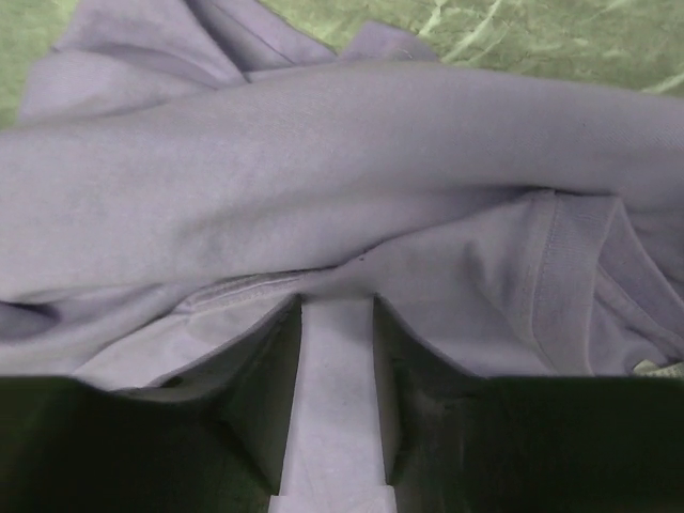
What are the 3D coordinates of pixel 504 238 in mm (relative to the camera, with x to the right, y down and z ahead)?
(51, -5, 138)

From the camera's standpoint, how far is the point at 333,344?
174 millimetres

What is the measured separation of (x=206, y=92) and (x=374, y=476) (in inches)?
7.23

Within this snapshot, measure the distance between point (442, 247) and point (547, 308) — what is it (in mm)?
41

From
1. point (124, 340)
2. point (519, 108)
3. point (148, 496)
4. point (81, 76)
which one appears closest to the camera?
point (148, 496)

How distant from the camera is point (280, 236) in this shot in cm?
13.6

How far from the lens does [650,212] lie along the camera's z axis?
0.14m

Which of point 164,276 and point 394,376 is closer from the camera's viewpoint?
point 394,376

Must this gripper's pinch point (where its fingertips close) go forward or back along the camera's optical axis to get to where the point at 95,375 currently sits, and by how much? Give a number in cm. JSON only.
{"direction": "forward", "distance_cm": 2.8}

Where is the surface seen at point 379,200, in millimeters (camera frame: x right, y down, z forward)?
(9, -17, 136)

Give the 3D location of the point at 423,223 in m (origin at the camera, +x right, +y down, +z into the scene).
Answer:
(0.024, -0.010, 0.141)

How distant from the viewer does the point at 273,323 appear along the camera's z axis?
11.4 centimetres

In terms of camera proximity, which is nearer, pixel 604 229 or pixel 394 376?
pixel 394 376

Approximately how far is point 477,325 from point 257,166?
0.10 m

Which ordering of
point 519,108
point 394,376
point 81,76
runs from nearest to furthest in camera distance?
point 394,376
point 519,108
point 81,76

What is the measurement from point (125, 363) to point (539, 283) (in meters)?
0.17

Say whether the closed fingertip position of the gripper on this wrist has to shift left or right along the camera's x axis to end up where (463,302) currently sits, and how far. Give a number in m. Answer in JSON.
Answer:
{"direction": "right", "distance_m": 0.046}

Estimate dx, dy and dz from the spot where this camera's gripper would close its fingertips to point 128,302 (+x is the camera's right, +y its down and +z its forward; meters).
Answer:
(-0.077, 0.000, 0.006)

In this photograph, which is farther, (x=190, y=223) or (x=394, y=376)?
(x=190, y=223)

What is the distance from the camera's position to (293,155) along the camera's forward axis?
118 millimetres

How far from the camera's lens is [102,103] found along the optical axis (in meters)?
0.14

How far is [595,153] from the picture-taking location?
0.402 feet

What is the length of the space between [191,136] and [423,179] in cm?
6.8

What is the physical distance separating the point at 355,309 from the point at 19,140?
4.66 inches

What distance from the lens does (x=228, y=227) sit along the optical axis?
0.13 meters

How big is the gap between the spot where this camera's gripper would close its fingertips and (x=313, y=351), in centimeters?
3.7

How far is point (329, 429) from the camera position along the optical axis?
0.20 metres
